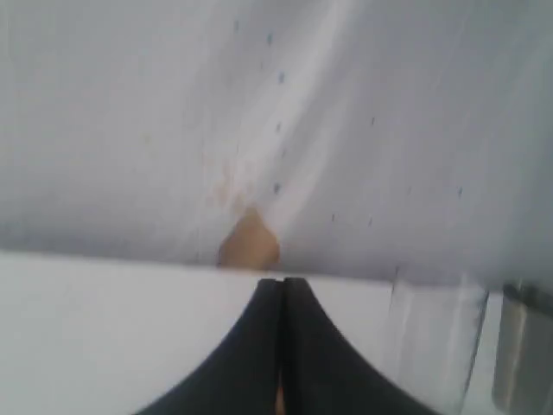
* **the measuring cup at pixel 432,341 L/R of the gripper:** Right
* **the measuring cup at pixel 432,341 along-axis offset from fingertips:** 8 in
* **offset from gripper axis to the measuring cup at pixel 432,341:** 5 in to the right, then 7 in down
